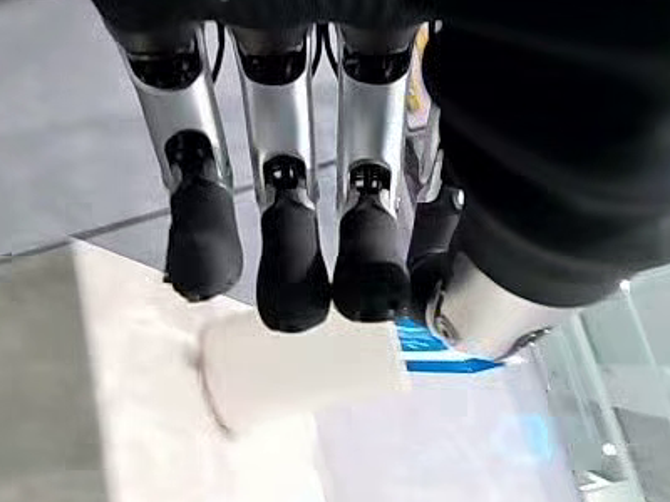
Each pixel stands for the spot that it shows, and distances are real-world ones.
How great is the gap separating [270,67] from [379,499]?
24.83 inches

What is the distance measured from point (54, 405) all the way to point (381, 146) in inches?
7.12

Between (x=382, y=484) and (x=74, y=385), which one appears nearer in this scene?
(x=74, y=385)

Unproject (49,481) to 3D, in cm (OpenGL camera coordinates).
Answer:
(-11.7, -9.5, -21.7)

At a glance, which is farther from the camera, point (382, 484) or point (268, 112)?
point (382, 484)

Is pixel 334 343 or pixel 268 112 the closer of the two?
pixel 268 112

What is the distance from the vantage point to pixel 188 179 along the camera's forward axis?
132 mm

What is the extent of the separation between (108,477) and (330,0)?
0.707 ft

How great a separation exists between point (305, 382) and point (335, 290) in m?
0.218

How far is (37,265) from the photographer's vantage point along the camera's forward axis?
23.9cm

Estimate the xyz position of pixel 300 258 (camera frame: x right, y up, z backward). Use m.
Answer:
(-0.009, -0.002, -0.135)

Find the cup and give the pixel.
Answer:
(298, 372)

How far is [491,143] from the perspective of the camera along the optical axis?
70mm

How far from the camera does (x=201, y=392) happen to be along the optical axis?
32.1 cm

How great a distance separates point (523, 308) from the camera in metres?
0.099

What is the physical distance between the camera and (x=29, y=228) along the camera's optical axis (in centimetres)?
71.4

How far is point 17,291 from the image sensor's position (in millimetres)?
232

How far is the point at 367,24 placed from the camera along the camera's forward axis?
7.4cm
